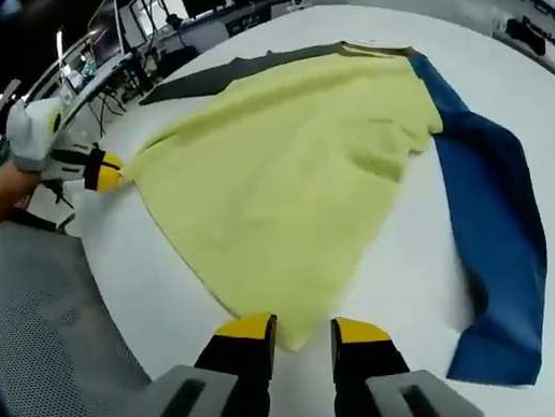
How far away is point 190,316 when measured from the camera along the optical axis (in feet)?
0.61

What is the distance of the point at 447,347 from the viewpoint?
0.11 metres

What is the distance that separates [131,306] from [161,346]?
6.7 cm

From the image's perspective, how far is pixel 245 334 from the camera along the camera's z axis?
9.1 cm

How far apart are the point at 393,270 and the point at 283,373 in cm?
12.3

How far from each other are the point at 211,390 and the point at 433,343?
6.50 inches

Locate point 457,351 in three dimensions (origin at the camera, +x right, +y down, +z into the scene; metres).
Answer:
(0.137, 0.111, 0.107)

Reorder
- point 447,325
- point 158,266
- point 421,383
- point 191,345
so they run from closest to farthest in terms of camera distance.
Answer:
point 421,383 → point 447,325 → point 191,345 → point 158,266

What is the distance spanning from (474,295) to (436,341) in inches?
2.27

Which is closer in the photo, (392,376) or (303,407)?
(392,376)

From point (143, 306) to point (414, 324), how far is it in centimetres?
26.1

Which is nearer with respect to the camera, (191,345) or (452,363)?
(452,363)

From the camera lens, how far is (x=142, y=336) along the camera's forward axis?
173 millimetres

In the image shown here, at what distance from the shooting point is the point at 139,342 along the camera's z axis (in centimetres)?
16.8

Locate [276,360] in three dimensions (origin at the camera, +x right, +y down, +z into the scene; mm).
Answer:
(-2, 114, 144)

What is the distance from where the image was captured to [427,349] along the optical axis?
12.0 cm

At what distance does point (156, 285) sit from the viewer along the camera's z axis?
0.710 ft

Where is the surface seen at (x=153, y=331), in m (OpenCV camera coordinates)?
(-0.126, 0.120, 0.177)

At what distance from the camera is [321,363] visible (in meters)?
0.14

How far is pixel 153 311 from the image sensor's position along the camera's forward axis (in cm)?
19.4

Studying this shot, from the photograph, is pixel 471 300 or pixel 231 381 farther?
pixel 471 300

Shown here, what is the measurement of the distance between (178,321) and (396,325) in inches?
7.58

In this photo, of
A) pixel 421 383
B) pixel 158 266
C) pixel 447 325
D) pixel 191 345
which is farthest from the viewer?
pixel 158 266
